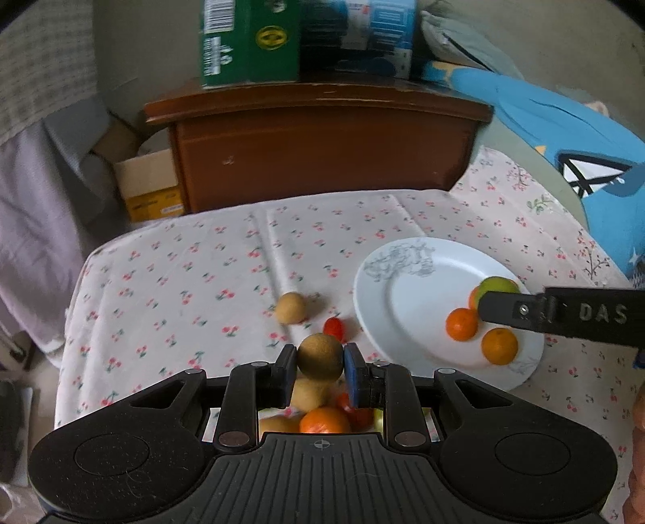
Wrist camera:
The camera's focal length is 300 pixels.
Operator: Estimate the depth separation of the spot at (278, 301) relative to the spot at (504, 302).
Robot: 11.3 centimeters
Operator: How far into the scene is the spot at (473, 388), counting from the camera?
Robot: 8.3 centimeters
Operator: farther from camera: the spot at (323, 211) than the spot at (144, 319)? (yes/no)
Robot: yes
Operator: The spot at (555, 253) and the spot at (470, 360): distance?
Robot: 22.1 centimeters
